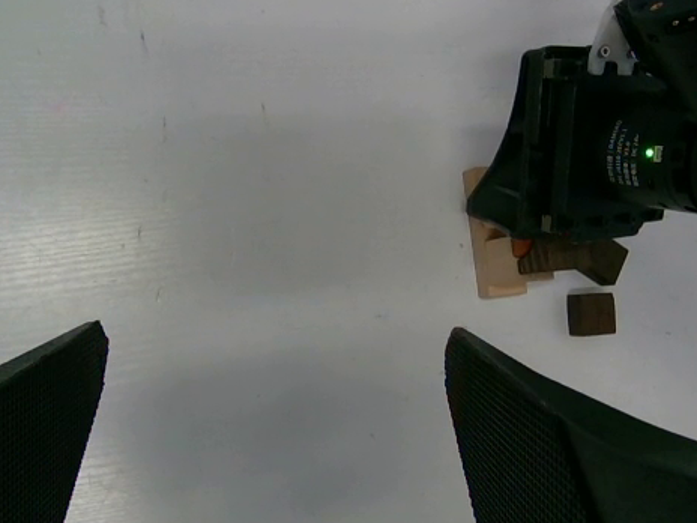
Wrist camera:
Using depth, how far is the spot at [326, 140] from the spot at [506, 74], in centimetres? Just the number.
15
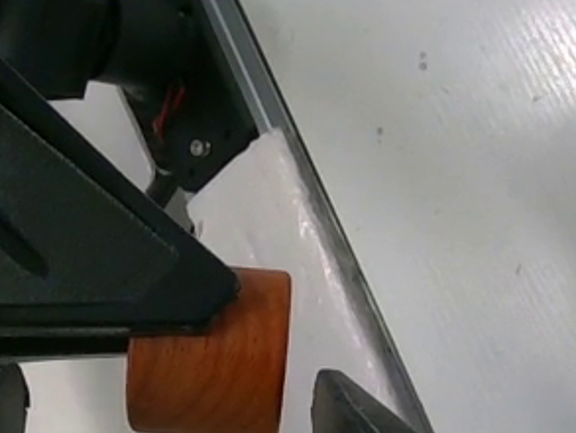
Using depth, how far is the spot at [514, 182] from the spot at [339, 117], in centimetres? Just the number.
11
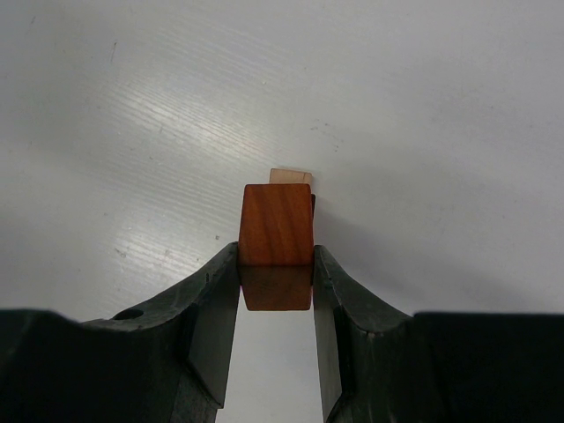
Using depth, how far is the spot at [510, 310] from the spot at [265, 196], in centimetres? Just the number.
23
